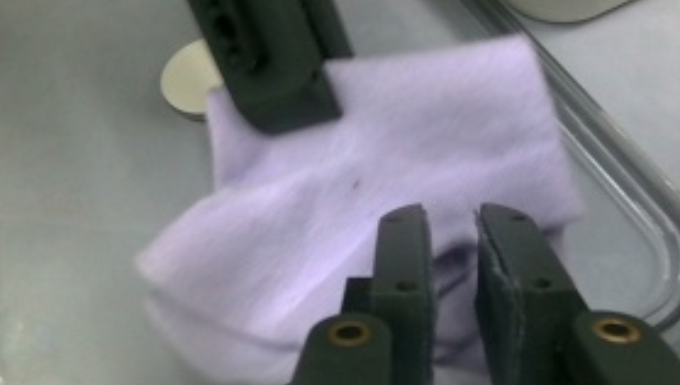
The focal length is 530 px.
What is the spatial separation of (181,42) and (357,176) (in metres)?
0.132

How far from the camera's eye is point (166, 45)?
0.207m

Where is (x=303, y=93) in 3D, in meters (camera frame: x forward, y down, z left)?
(0.110, -0.020, 0.007)

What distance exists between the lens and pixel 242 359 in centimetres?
10.2

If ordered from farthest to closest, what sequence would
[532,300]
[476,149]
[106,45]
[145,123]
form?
1. [106,45]
2. [145,123]
3. [476,149]
4. [532,300]

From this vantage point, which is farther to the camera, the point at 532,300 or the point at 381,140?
the point at 381,140

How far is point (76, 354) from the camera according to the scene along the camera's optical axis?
0.149 m

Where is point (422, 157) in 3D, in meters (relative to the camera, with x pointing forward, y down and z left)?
(0.102, -0.007, -0.016)

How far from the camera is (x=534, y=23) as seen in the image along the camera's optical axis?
7.30 inches

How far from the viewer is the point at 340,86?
10.9 centimetres

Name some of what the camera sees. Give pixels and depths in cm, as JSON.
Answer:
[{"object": "cloth", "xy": [403, 132], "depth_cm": 10.2}]

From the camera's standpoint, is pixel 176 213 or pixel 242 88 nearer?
pixel 242 88

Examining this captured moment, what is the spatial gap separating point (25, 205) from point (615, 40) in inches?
7.95

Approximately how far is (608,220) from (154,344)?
129mm

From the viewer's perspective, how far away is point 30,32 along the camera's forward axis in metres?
0.224

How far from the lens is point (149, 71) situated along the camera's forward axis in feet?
0.660

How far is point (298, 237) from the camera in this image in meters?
0.101

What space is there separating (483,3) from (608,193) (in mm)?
88
